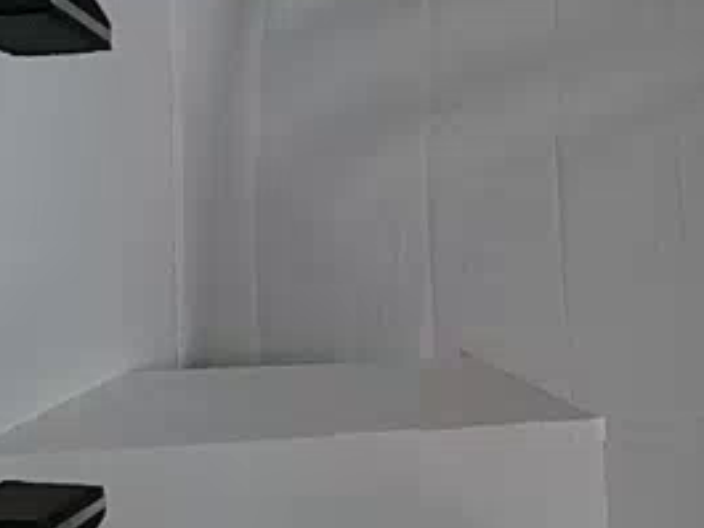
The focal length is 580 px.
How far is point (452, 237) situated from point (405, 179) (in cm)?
12.5

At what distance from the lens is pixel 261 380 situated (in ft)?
1.852

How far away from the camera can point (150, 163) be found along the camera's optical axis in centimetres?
78.0

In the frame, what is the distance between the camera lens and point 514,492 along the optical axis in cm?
36.1

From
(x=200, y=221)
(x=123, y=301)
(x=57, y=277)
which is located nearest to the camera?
(x=57, y=277)

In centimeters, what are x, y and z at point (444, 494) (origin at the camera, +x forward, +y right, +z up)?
(35.9, 5.9, -14.7)

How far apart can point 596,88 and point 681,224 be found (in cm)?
28.3

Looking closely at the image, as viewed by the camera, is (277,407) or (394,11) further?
(394,11)

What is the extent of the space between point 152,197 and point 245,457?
51.5cm

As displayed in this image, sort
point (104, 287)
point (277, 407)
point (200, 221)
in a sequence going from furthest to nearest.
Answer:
1. point (200, 221)
2. point (104, 287)
3. point (277, 407)

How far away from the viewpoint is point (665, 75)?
3.246 feet

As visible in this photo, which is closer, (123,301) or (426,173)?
(123,301)

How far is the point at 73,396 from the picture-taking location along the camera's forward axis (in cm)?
51.9

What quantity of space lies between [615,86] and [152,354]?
869 millimetres

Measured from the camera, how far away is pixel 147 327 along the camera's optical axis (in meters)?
0.732

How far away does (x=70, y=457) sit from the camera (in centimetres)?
35.2

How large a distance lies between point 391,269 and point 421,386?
0.446 meters

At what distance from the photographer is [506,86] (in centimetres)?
96.9

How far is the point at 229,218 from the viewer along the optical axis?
0.925m

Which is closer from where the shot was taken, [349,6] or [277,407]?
[277,407]

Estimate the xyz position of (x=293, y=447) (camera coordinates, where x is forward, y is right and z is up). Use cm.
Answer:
(35.7, -3.6, -11.3)

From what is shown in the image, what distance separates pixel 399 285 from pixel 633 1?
2.174 feet

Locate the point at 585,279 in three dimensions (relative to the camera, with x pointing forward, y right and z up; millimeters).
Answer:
(960, 402, -27)
